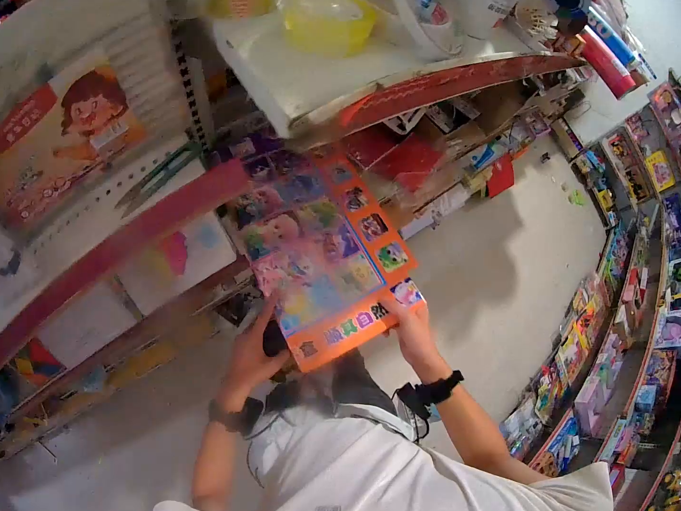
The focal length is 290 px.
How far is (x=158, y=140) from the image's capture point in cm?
22.9

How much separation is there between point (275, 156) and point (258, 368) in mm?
383

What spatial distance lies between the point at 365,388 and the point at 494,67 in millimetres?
916

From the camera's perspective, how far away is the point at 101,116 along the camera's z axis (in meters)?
0.162

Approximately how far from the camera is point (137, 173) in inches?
9.11

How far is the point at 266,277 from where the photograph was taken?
464 millimetres

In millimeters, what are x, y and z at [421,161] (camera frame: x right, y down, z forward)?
(184, -211, 621)

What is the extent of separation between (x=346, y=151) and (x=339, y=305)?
30.2 centimetres

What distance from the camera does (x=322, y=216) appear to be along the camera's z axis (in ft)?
1.653

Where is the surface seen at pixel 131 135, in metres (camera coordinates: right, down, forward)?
(-0.192, -0.110, 0.204)

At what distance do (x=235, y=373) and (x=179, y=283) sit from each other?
0.189m

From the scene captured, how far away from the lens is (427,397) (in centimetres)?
39.4

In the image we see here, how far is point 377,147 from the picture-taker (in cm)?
60.3

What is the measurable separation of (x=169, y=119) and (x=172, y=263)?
0.932 feet

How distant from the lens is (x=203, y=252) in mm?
465

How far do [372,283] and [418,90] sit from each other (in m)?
0.341

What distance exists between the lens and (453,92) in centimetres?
19.6

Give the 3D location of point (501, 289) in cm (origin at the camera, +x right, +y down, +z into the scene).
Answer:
(110.9, 23.8, 179.7)
